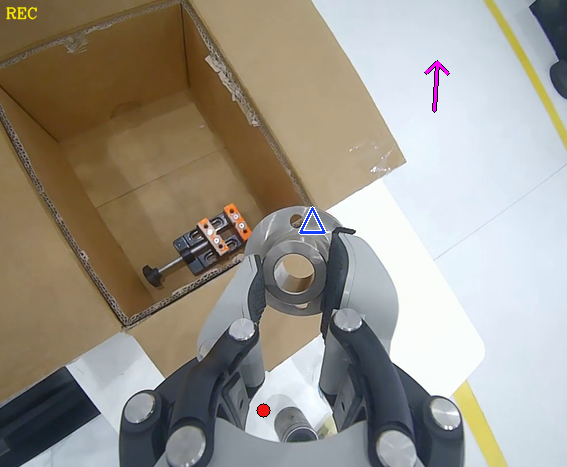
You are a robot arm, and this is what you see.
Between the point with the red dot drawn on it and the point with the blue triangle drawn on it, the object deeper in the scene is the point with the red dot drawn on it.
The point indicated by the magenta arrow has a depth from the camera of 143.6 cm.
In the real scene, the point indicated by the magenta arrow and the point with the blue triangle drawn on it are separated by 177.5 cm, point to point.
